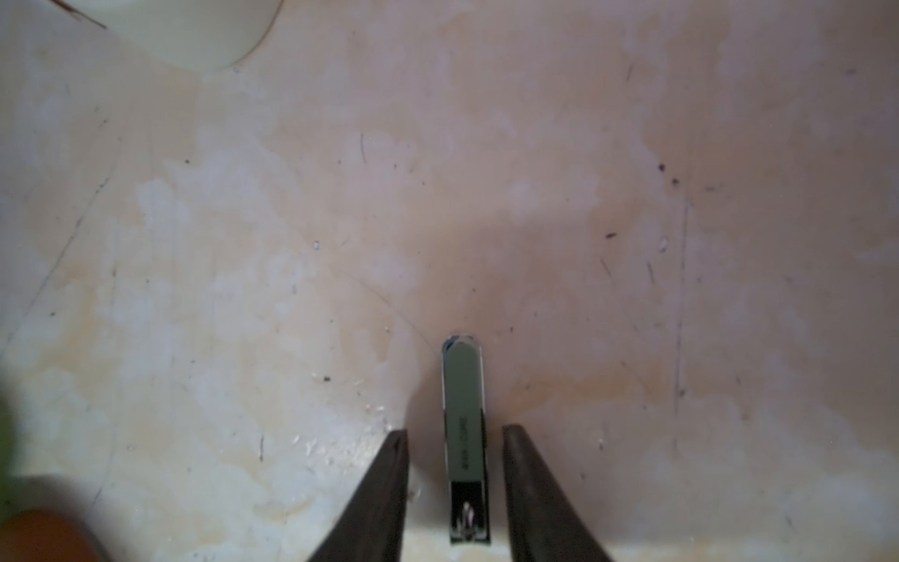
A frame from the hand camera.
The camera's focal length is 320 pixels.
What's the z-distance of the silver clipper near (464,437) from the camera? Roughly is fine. About 0.10 metres.
